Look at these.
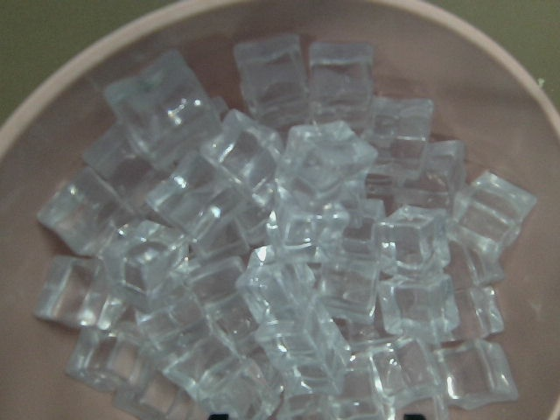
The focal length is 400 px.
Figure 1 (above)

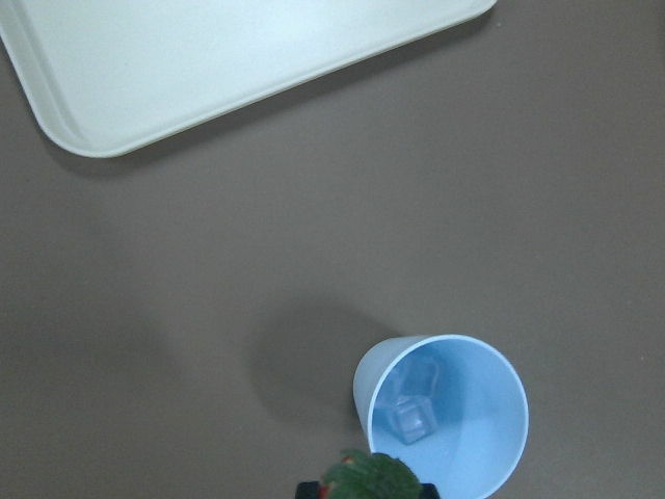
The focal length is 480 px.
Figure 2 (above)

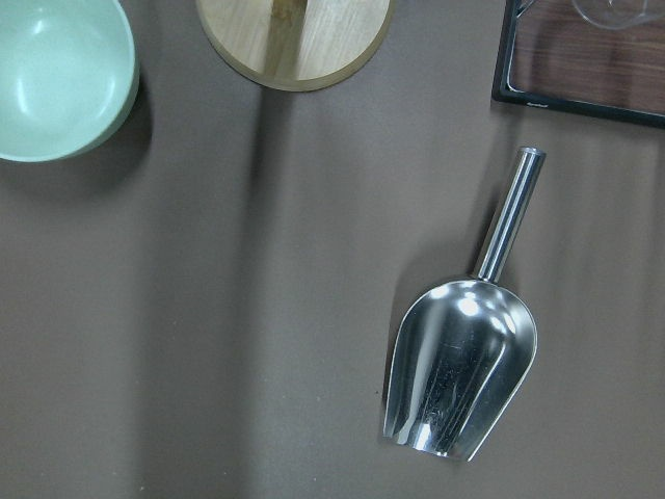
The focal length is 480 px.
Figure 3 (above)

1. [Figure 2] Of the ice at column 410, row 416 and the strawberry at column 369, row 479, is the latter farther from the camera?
nope
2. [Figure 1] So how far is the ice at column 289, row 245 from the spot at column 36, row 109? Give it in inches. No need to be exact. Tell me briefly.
Around 3 inches, point to point.
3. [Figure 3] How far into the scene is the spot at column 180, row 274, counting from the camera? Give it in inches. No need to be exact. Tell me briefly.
15 inches, roughly.
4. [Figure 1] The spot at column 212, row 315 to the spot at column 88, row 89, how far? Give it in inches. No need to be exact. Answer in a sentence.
I get 4 inches.
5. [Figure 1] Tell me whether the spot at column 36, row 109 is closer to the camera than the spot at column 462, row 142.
yep
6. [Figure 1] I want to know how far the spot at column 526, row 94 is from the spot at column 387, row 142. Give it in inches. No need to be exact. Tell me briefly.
Somewhere around 2 inches.
